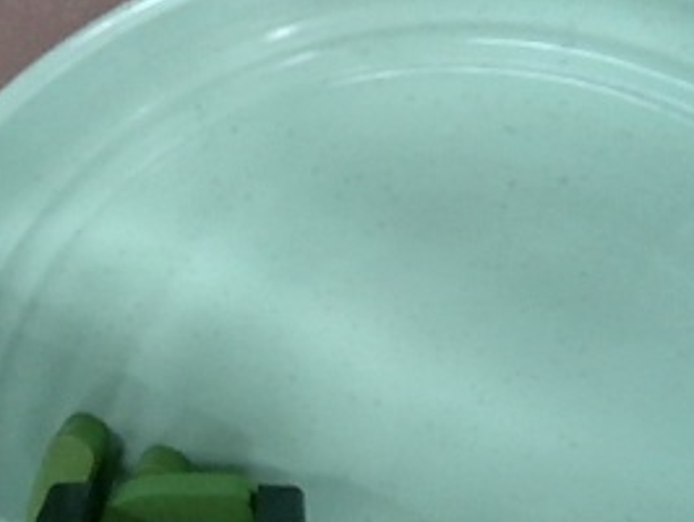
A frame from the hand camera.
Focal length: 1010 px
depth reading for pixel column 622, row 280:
0.161 meters
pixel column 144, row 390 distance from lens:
0.168 meters
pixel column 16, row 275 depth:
0.158 meters
